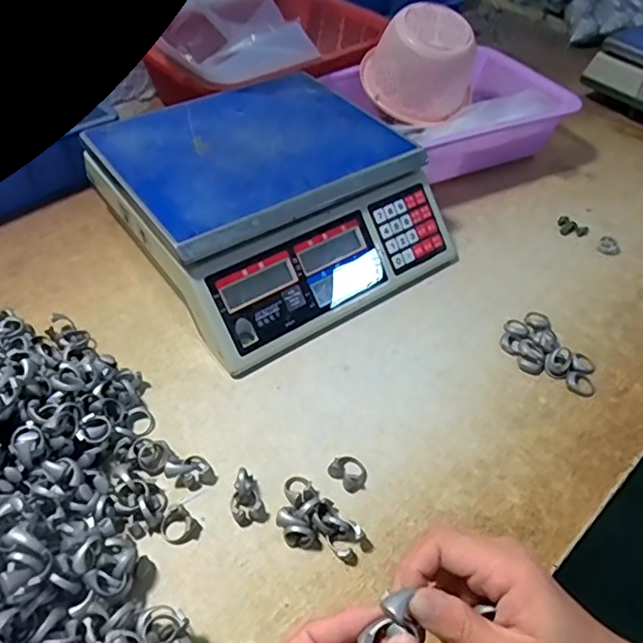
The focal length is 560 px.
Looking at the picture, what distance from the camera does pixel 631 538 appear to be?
1.17 meters

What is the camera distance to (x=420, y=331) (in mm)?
540

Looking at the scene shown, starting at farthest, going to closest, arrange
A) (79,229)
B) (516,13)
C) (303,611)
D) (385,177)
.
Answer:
(516,13) → (79,229) → (385,177) → (303,611)

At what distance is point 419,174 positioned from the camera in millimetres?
576

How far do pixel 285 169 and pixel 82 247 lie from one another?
0.24 meters

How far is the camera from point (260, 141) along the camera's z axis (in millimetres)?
563

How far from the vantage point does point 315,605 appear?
36.7 centimetres

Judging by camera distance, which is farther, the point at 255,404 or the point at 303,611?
the point at 255,404

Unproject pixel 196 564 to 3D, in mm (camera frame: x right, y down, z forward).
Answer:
(-86, 166, 381)

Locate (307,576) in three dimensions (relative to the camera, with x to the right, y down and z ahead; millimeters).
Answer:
(-10, 173, 379)

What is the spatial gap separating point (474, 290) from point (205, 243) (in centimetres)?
28.8

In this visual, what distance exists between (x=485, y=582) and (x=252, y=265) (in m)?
0.32

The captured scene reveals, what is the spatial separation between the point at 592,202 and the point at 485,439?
1.294 ft

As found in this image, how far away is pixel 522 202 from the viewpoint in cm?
69.3

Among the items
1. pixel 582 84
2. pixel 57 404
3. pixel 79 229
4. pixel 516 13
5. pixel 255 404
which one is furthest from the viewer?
pixel 516 13

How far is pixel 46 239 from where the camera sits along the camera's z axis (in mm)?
611

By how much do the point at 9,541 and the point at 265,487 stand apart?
0.17m

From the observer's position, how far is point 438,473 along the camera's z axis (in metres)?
0.44

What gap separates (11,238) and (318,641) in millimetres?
548

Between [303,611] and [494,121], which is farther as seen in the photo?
[494,121]

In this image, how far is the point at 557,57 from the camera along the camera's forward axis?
1004 mm

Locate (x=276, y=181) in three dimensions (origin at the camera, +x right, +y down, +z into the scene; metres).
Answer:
(-0.042, -0.131, 0.520)
